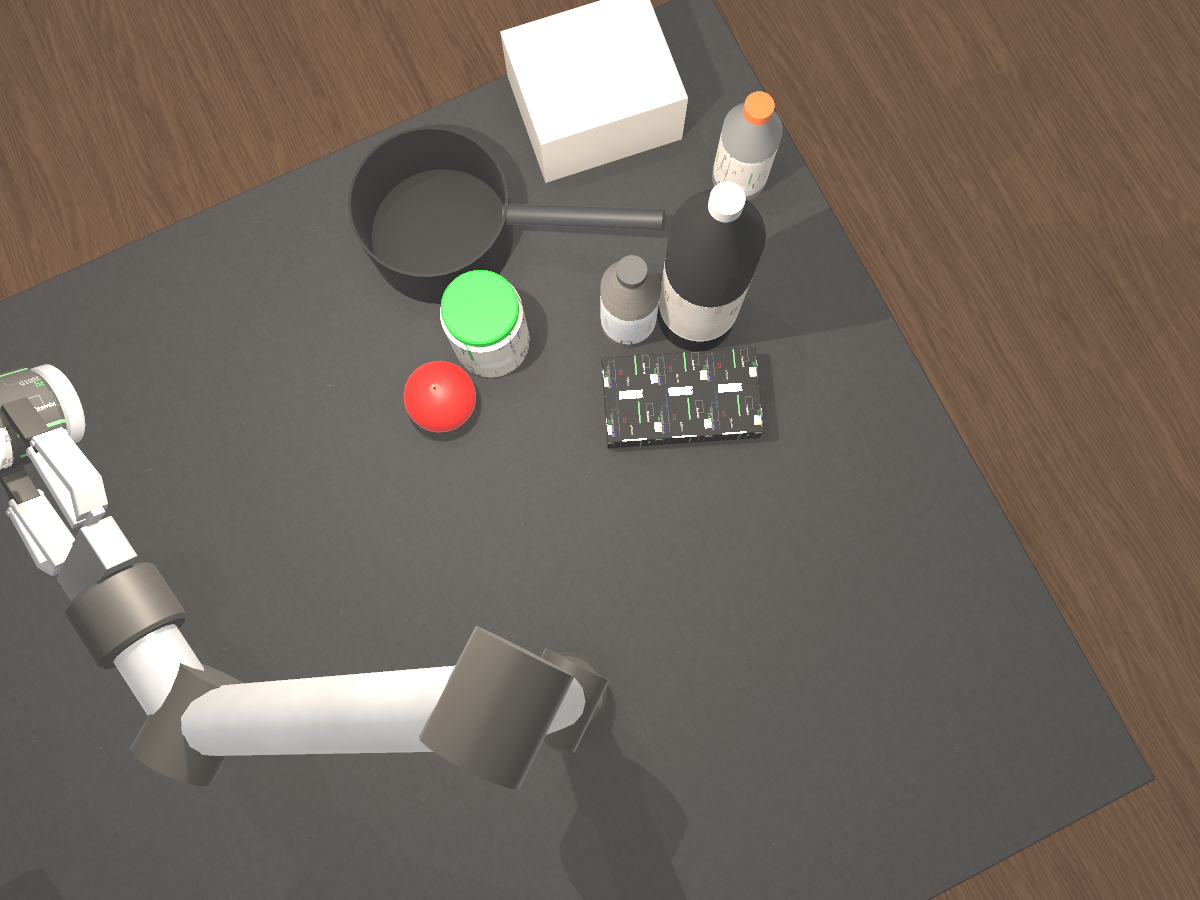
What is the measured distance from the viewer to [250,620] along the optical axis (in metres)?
1.137

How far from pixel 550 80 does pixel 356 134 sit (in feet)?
3.068

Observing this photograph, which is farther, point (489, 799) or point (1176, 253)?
point (1176, 253)

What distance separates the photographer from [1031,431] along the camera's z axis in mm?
1864

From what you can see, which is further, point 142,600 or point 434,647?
point 434,647

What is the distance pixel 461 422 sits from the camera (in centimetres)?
113.5

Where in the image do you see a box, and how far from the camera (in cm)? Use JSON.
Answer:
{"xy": [682, 397], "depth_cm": 114.5}

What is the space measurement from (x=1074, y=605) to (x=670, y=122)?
1.145 meters

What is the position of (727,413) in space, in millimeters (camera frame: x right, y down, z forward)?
(137, -39, 1141)

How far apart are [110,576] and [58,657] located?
444mm

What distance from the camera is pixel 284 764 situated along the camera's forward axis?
1.109 metres

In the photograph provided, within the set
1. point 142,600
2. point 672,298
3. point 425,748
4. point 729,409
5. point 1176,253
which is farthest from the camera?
point 1176,253

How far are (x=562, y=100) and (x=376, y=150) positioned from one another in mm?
207

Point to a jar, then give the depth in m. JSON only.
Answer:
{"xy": [46, 402], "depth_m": 0.805}

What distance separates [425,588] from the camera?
3.748 feet

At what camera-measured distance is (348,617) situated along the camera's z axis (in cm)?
113.7

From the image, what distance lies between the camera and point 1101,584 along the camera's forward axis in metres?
1.813

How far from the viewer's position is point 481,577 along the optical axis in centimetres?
114.4

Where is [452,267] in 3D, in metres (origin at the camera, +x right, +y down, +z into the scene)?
(-0.167, -0.207, 1.206)
